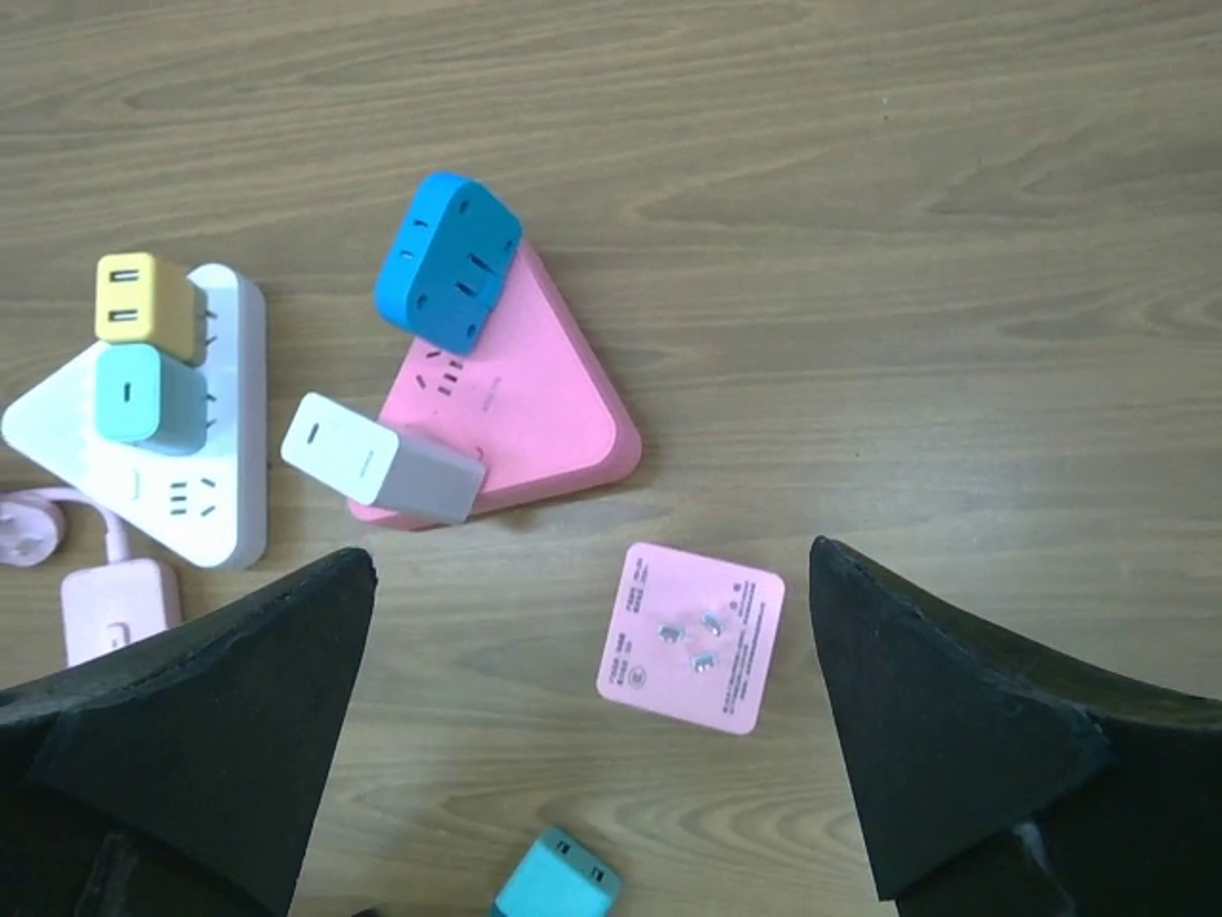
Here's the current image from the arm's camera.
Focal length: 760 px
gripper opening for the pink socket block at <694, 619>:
59 mm
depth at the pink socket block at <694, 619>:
275 mm
